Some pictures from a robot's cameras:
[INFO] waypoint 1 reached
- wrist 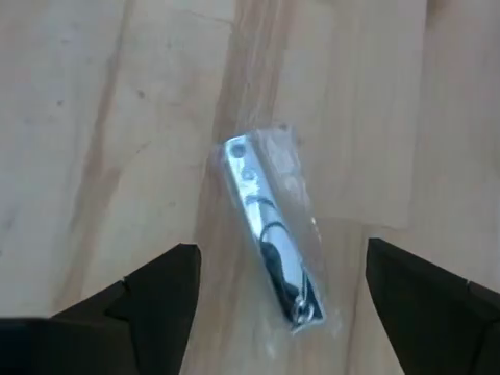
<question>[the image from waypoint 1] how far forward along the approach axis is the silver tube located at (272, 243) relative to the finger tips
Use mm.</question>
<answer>19 mm</answer>
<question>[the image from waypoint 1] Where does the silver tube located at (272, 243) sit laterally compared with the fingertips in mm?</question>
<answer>2 mm left</answer>
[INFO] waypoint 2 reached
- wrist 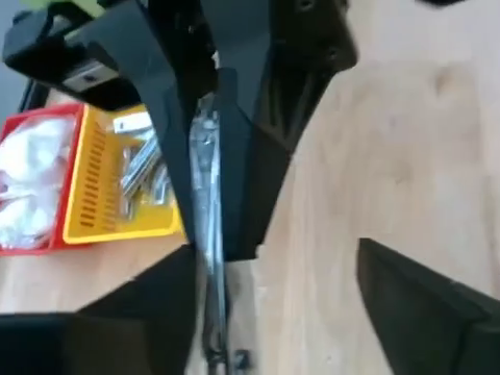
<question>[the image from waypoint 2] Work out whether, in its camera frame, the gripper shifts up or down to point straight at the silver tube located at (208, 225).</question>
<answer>Up</answer>
